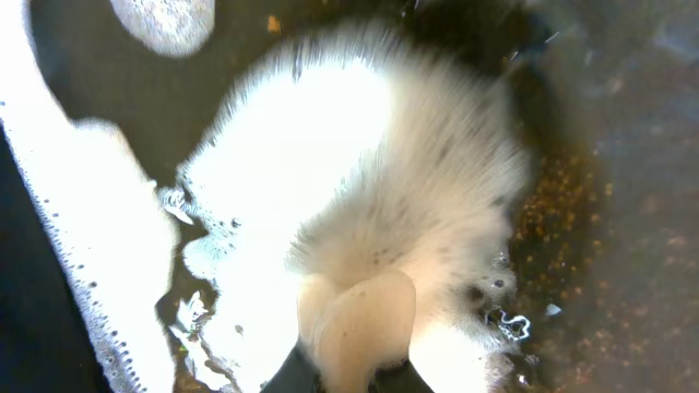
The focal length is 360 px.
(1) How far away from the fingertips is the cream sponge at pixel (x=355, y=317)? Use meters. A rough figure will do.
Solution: ~0.02 meters
